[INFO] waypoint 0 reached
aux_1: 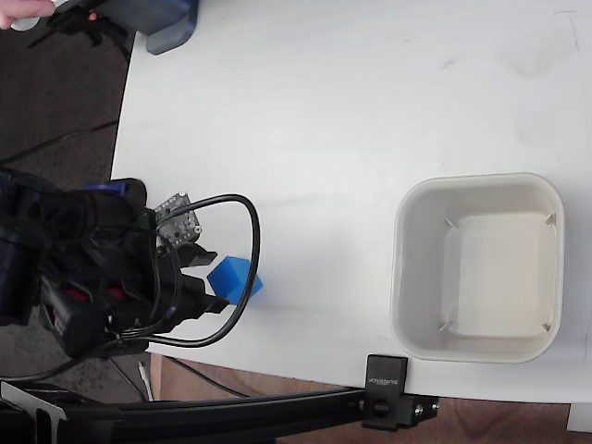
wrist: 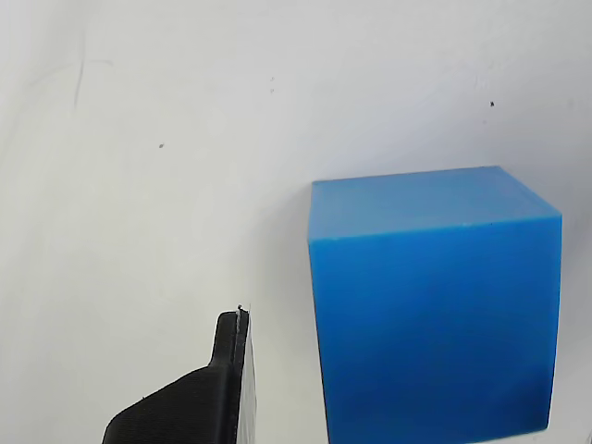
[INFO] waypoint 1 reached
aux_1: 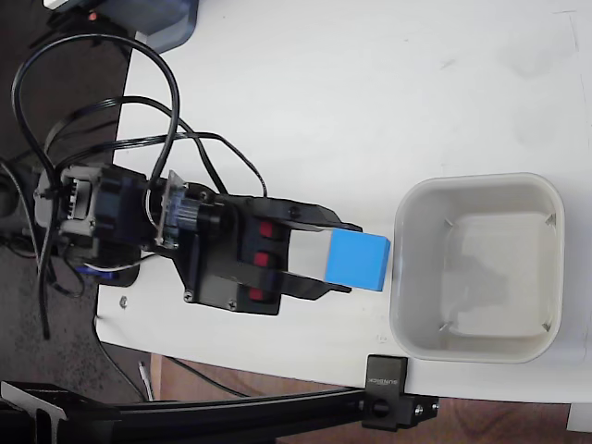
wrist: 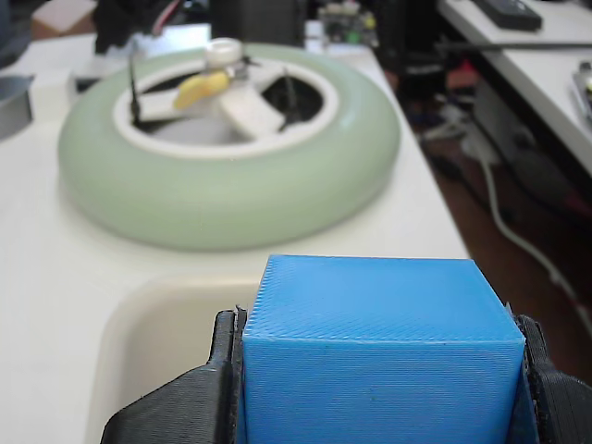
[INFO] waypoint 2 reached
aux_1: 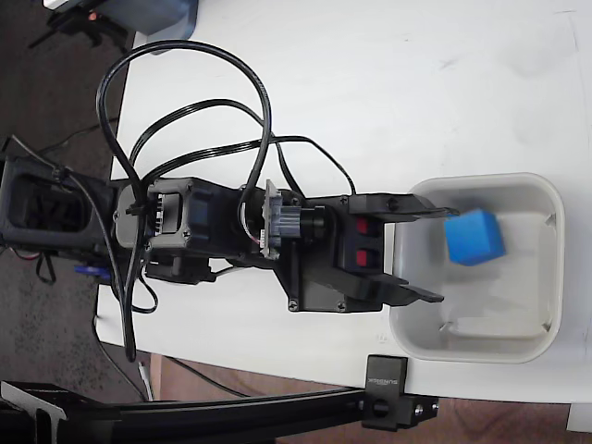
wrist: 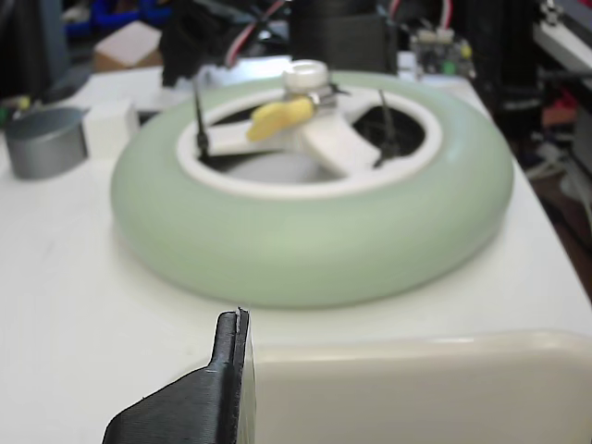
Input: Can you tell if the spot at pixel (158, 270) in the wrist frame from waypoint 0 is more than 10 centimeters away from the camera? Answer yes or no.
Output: yes
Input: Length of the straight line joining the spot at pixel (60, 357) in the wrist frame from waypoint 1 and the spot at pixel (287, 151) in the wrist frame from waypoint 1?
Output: 21.6 centimeters
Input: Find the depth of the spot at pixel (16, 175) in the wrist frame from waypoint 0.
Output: 18.4 centimeters
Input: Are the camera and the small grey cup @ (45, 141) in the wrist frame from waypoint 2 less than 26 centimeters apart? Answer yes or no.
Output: no
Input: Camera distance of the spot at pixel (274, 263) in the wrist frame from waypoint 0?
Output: 18.9 centimeters
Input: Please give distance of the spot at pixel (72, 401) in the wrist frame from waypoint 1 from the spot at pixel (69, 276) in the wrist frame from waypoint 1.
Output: 11.7 centimeters
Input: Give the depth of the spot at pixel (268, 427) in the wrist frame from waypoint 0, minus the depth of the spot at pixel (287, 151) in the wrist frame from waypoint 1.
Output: -25.1 centimeters
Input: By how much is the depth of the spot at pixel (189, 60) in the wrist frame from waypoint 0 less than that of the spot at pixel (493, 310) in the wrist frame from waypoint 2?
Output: 17.7 centimeters
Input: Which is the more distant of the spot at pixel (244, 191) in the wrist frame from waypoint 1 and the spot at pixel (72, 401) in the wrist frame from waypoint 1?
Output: the spot at pixel (244, 191) in the wrist frame from waypoint 1
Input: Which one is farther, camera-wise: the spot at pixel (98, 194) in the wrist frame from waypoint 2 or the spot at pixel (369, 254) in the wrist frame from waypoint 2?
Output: the spot at pixel (98, 194) in the wrist frame from waypoint 2
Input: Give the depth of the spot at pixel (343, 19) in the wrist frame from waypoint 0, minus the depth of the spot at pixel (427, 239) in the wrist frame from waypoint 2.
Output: -17.1 centimeters
